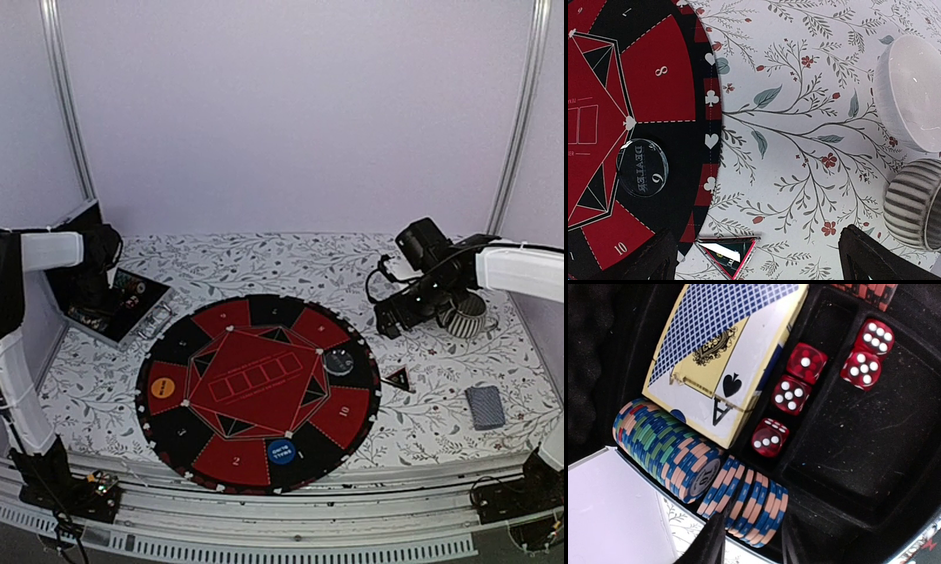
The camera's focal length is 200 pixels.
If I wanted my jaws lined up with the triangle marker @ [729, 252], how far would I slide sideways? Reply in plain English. Measured left/right from the fingertips, the triangle marker @ [729, 252] sits 2.8 cm left.
